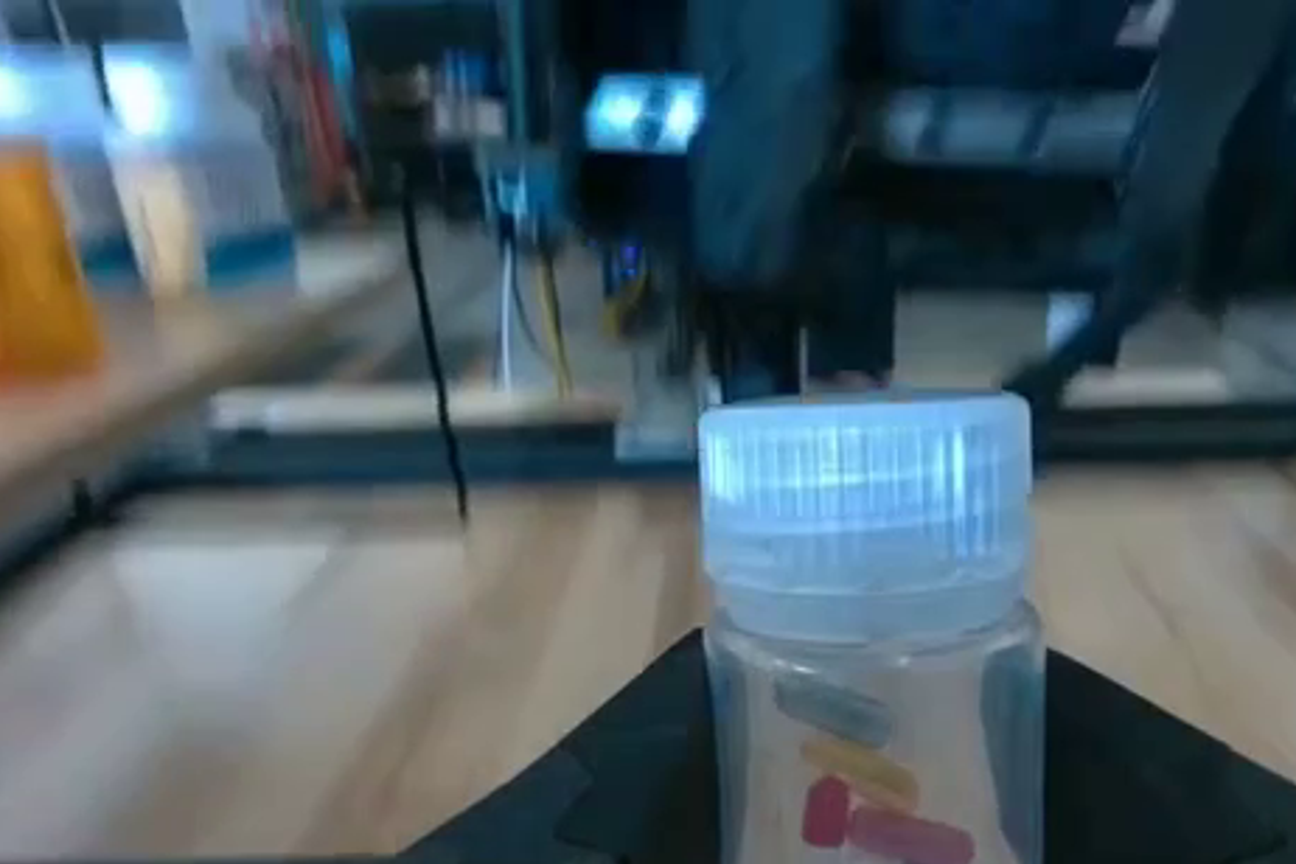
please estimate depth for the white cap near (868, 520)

7.6 centimetres

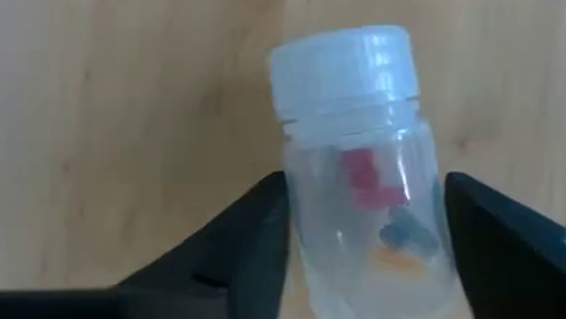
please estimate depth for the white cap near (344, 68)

9.5 centimetres

